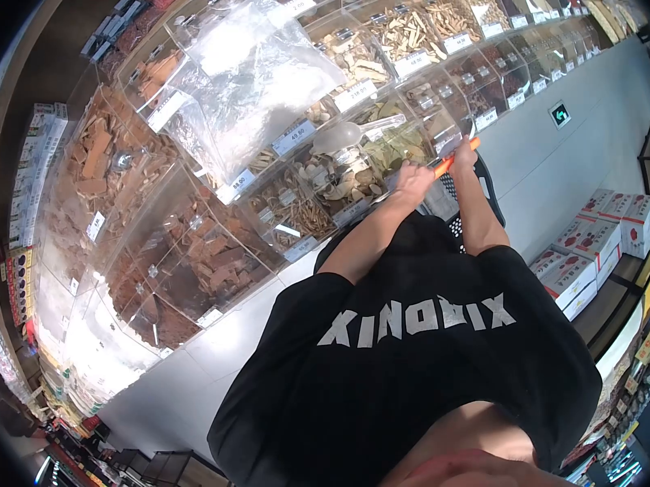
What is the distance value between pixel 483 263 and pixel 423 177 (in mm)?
242

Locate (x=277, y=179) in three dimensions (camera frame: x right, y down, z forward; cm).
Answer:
(-13.4, -17.7, 67.7)

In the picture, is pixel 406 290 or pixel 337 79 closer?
pixel 406 290

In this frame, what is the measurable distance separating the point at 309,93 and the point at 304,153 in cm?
17.4

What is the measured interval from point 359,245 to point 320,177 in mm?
296

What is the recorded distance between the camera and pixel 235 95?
1.396 ft

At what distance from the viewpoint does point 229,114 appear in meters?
0.45

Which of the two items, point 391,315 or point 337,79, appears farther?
point 337,79

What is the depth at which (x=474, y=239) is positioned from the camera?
15.33 inches

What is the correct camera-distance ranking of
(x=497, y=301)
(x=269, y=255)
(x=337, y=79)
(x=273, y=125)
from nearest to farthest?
(x=497, y=301)
(x=337, y=79)
(x=273, y=125)
(x=269, y=255)

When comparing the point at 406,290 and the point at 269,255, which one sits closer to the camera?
the point at 406,290

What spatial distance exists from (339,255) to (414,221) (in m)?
0.28

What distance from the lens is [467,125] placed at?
2.191 feet

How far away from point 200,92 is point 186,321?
69.1 cm

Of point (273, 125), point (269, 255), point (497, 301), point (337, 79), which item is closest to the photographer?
point (497, 301)

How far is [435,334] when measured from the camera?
23.1cm

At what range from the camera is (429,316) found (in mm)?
252

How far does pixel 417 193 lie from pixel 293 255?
37.2 centimetres

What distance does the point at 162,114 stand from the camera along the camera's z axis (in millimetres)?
399

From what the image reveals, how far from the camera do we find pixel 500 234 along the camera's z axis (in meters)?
0.36

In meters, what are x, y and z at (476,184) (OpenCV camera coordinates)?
(0.317, -0.126, 0.446)

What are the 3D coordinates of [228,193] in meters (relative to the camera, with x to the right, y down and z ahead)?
(-0.222, -0.113, 0.535)

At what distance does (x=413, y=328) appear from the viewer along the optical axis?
245 millimetres
